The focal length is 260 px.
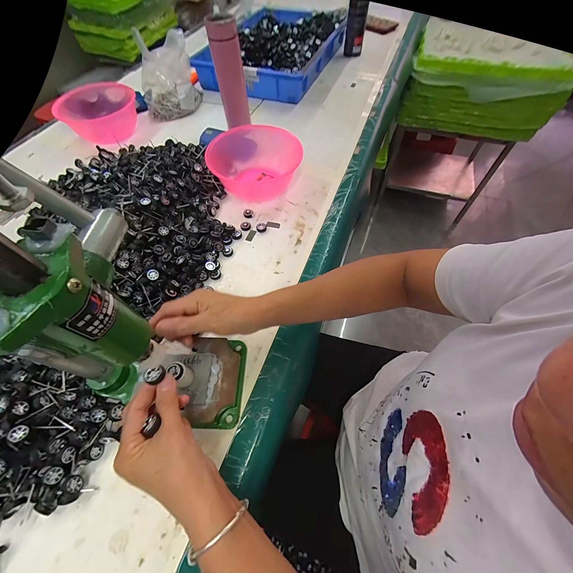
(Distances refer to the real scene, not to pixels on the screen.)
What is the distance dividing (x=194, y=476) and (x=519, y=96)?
1.695 m

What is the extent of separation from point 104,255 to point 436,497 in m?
0.331

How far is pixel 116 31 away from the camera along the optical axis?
171.6 centimetres

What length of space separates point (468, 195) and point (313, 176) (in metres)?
1.458

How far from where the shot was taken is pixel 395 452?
283 millimetres

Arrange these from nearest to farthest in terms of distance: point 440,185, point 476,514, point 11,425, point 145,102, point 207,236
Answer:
point 476,514, point 11,425, point 207,236, point 145,102, point 440,185

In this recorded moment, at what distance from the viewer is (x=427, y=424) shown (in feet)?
0.807

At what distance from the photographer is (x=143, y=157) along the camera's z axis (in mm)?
564

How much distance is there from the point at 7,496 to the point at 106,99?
945mm

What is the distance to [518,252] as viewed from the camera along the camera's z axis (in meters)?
0.240

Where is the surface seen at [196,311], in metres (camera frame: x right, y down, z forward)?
(-0.110, 0.031, 0.321)

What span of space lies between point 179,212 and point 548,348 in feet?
1.837

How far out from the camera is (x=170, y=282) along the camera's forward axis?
43.1cm

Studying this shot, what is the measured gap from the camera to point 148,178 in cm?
51.7

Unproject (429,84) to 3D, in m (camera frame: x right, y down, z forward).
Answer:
(0.706, -0.998, 1.293)

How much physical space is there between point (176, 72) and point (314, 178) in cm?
53.7

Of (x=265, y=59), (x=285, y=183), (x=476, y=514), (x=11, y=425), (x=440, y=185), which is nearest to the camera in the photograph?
(x=476, y=514)

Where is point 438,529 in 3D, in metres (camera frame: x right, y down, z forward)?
(0.116, 0.186, 0.200)

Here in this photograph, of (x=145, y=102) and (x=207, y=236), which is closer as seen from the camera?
(x=207, y=236)

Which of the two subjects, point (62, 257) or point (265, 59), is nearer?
point (62, 257)

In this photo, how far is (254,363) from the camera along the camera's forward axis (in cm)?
38.8

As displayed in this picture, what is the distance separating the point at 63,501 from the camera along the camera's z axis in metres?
0.294

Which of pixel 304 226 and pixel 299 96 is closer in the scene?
pixel 304 226
